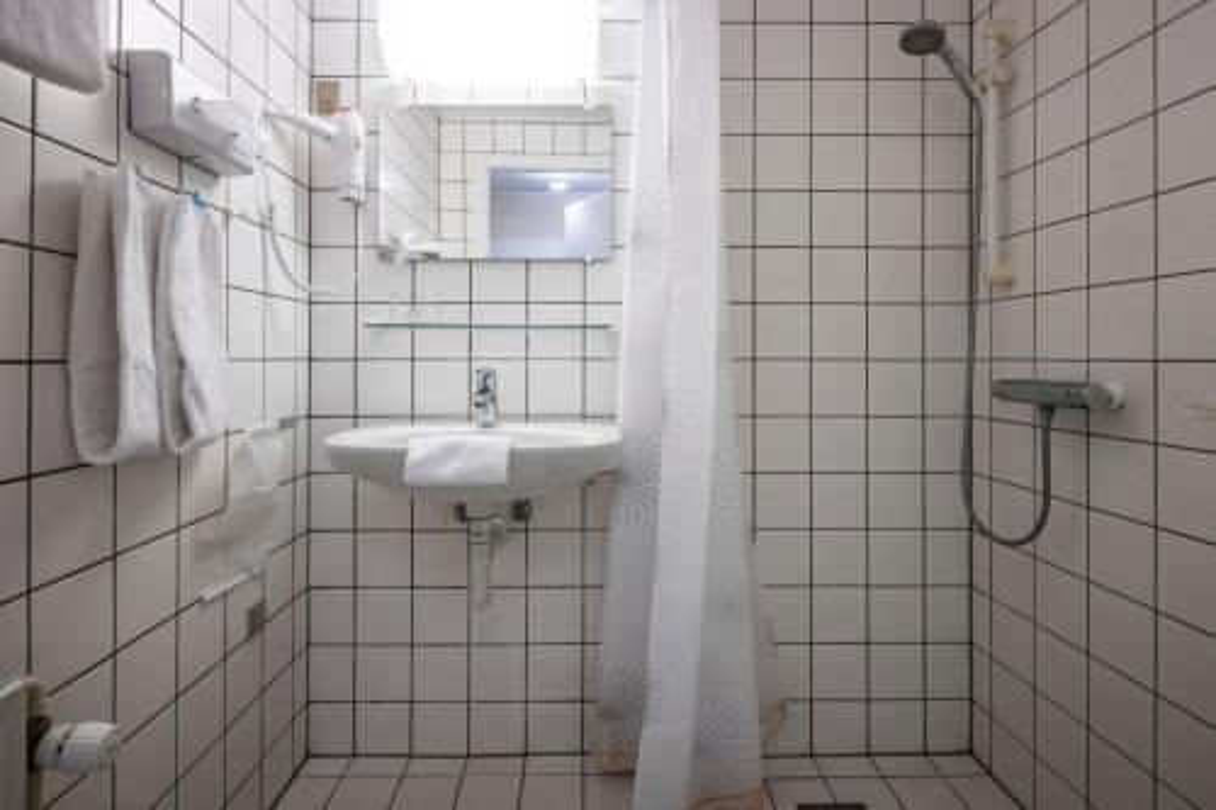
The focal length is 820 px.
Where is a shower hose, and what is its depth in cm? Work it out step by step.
Pixel: (969, 368)
Endpoints: (974, 105), (1003, 543)
Apparent span = sqrt((1003 - 974)^2 + (543 - 105)^2) = 439 px
True span ≈ 103.3 cm
Distance from the camera = focal length * true span / apparent span = 820 * 103.3 / 439 = 193.0 cm
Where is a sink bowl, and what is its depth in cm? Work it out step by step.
Pixel: (521, 473)
Endpoints: (329, 458), (618, 458)
Apparent span = 618 - 329 = 289 px
True span ≈ 58.4 cm
Distance from the camera = focal length * true span / apparent span = 820 * 58.4 / 289 = 165.7 cm
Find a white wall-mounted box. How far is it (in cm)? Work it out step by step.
Pixel: (190, 115)
Endpoints: (127, 62), (254, 166)
Apparent span = sqrt((254 - 127)^2 + (166 - 62)^2) = 164 px
True span ≈ 28.1 cm
Distance from the camera = focal length * true span / apparent span = 820 * 28.1 / 164 = 140.5 cm
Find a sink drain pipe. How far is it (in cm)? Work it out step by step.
Pixel: (487, 546)
Endpoints: (473, 606), (494, 509)
Apparent span = sqrt((494 - 473)^2 + (606 - 509)^2) = 99 px
True span ≈ 23.7 cm
Distance from the camera = focal length * true span / apparent span = 820 * 23.7 / 99 = 196.3 cm
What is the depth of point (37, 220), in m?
1.190
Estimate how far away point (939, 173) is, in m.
2.063
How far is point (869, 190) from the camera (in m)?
2.062
